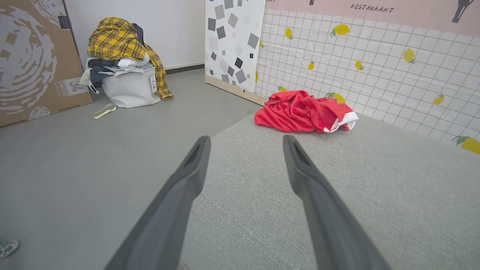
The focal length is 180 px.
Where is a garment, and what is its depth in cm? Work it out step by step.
Location: (294, 113)
Edges: (258, 111), (354, 112)
Size in the image = sqrt((354 - 258)^2 + (112 - 111)^2) = 96 px
Physical size ≈ 21.2 cm
Distance from the camera = focal length * physical size / size in the image = 180 * 21.2 / 96 = 39.8 cm
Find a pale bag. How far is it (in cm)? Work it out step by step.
Location: (130, 91)
Edges: (106, 95), (156, 85)
Size in the image = sqrt((156 - 106)^2 + (95 - 85)^2) = 51 px
Physical size ≈ 31.3 cm
Distance from the camera = focal length * physical size / size in the image = 180 * 31.3 / 51 = 110.5 cm
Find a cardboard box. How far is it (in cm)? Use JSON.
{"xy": [42, 91], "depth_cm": 100.8}
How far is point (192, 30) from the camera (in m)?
1.808
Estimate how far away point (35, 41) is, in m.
0.893
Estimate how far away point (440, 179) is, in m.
0.299
